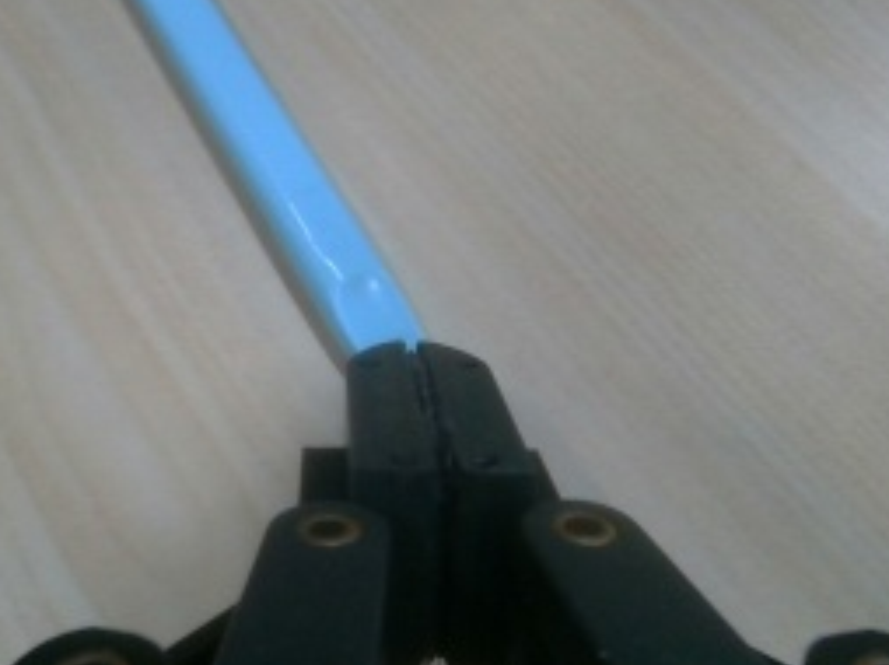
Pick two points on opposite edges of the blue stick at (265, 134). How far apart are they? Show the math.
Actual span: about 1.2 cm
Endpoints: (229, 158), (288, 120)
Apparent span = sqrt((288 - 229)^2 + (158 - 120)^2) = 70 px
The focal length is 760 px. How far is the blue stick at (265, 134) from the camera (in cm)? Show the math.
Distance from the camera = focal length * actual span / apparent span = 760 * 1.2 / 70 = 13.0 cm
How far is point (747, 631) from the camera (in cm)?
10.5
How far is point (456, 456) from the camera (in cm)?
7.6
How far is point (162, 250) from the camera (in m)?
0.125
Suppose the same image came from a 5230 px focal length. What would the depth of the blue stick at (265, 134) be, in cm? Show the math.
Distance from the camera = focal length * actual span / apparent span = 5230 * 1.2 / 70 = 89.7 cm
